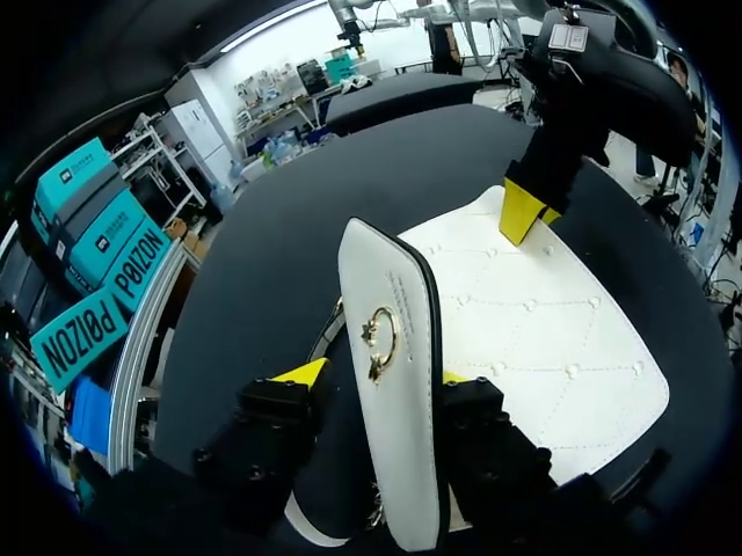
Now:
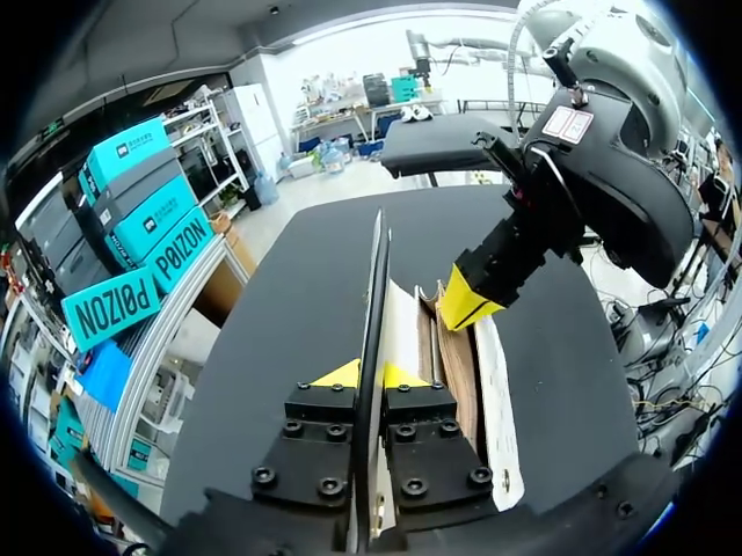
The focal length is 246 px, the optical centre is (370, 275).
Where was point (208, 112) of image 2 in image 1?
[150, 139]
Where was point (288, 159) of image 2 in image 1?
[239, 165]
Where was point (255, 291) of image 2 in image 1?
[209, 268]
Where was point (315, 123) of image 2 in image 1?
[259, 124]
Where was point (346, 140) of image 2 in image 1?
[292, 133]
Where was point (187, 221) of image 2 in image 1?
[140, 233]
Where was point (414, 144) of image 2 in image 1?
[361, 100]
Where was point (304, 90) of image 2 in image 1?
[241, 95]
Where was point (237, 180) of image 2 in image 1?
[193, 198]
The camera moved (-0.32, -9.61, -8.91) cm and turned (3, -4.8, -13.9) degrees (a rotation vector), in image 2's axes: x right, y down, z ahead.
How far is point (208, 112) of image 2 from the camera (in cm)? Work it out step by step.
In image 1: (150, 139)
Lens distortion: too large to triangulate
Depth by eye ≈ 252.0 cm
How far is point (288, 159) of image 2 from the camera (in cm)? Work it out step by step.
In image 1: (239, 165)
Lens distortion: too large to triangulate
Depth by eye ≈ 403.4 cm
